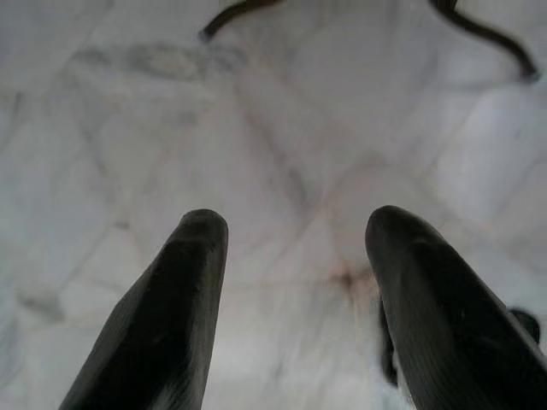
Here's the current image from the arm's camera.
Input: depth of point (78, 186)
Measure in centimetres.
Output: Estimated at 82.3 centimetres.
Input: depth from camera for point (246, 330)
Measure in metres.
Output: Roughly 0.681 metres from the viewpoint.
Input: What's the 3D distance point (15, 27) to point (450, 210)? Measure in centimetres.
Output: Looks like 109.5 centimetres.
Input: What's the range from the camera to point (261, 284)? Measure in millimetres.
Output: Estimated at 684 millimetres.
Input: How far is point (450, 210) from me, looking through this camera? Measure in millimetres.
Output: Roughly 645 millimetres from the viewpoint.
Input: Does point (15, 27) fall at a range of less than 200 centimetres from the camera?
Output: Yep
